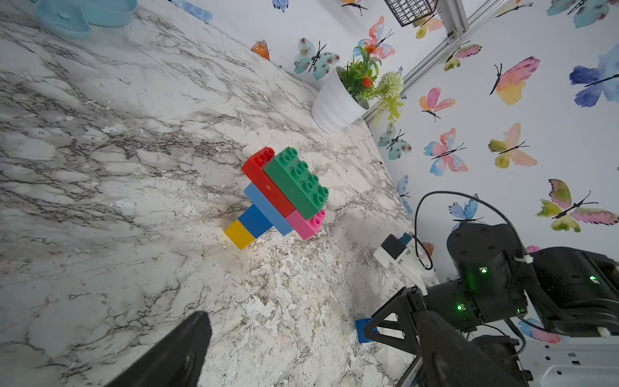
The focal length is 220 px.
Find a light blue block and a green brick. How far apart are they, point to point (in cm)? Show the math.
Light blue block: at (261, 202), depth ≈ 22.1 cm
Green brick: at (287, 170), depth ≈ 19.7 cm
Gap in the image plane ≈ 4.0 cm
Depth gap = 22.1 - 19.7 = 2.4 cm
Total distance = sqrt(gap in the image plane^2 + depth gap^2) = sqrt(4.0^2 + 2.4^2) = 4.7 cm
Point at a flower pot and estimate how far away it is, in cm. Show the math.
Location: (336, 109)
Opposite edges: (313, 117), (347, 92)
Size in the image = sqrt((347 - 313)^2 + (117 - 92)^2) = 42 px
Real size ≈ 10.6 cm
Distance from the camera = focal length * real size / size in the image = 220 * 10.6 / 42 = 55.5 cm
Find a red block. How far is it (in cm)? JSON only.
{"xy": [259, 160], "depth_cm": 20.6}
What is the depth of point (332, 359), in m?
0.304
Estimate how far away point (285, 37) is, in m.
0.564
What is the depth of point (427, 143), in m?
0.800
